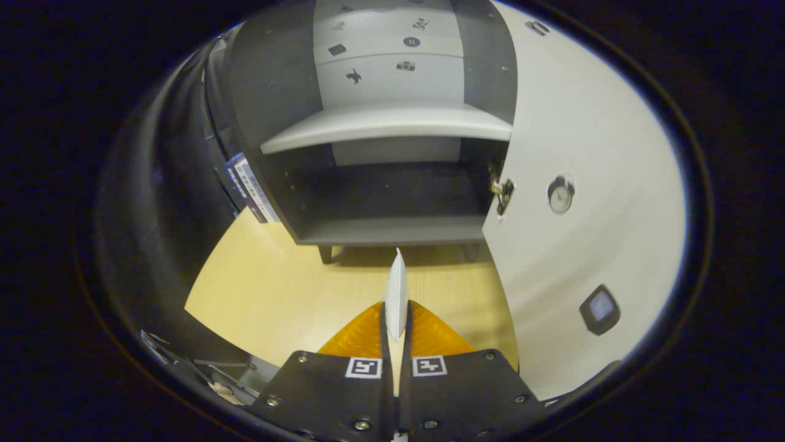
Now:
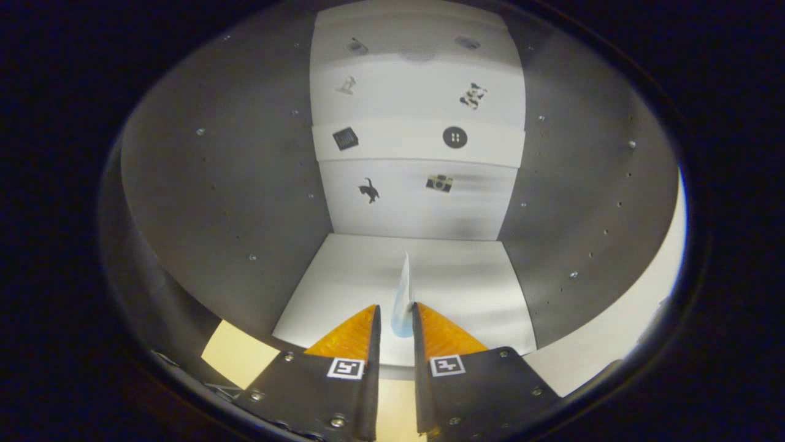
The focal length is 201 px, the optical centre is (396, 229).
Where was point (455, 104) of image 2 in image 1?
[409, 28]
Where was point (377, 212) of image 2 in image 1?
[360, 89]
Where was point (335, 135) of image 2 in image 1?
[329, 49]
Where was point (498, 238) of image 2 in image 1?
[462, 105]
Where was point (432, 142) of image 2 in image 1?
[396, 44]
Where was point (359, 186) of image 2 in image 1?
[346, 74]
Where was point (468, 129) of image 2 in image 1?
[420, 38]
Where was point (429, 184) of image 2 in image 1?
[398, 67]
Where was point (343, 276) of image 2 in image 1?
[332, 115]
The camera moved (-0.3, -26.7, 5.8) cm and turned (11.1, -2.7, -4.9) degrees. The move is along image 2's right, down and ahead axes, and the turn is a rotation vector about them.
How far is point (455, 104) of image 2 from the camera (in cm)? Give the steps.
Match in image 1: (409, 28)
Lens distortion: too large to triangulate
Depth by eye ≈ 24.1 cm
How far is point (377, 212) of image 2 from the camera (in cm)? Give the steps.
Match in image 1: (360, 89)
Lens distortion: too large to triangulate
Depth by eye ≈ 37.3 cm
